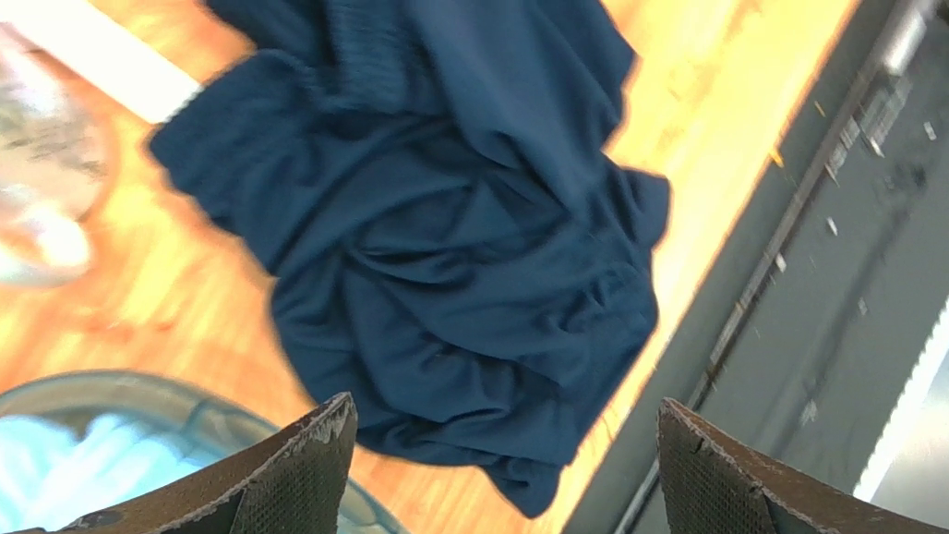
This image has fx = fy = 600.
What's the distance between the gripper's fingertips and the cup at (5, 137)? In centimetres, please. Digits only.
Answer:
25.2
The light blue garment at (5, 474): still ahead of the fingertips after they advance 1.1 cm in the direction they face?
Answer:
yes
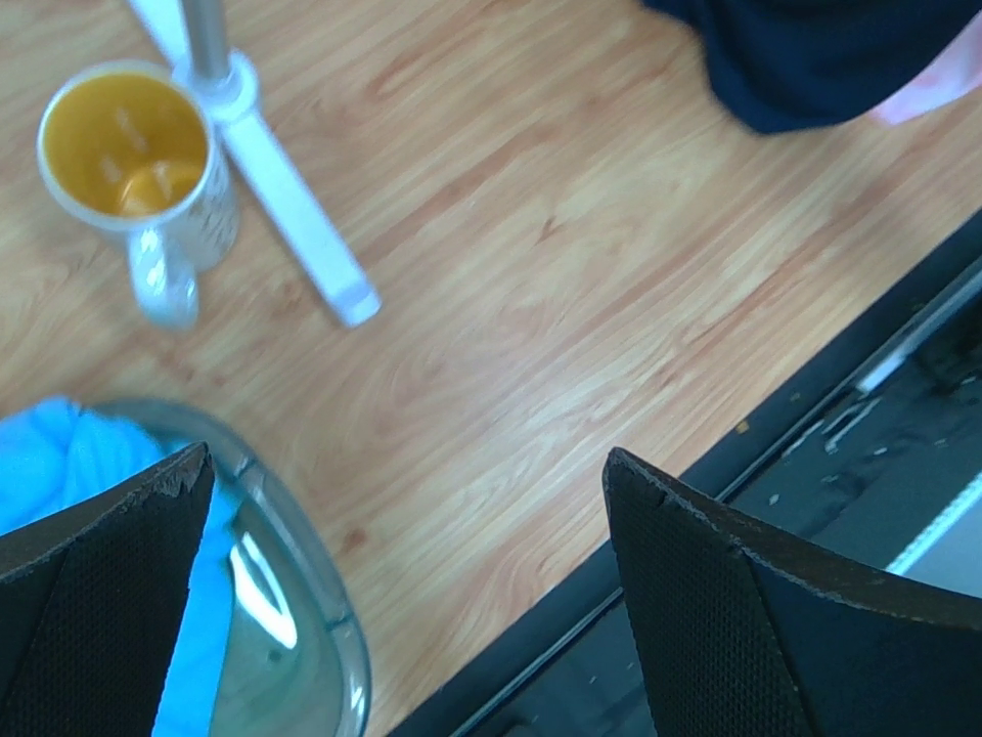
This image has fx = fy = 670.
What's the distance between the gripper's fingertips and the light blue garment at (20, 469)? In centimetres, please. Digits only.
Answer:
27.0
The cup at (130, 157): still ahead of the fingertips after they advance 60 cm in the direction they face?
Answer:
no
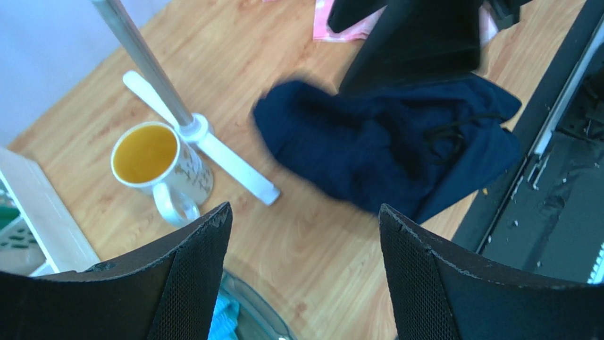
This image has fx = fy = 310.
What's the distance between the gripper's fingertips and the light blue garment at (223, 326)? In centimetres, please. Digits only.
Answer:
27.4
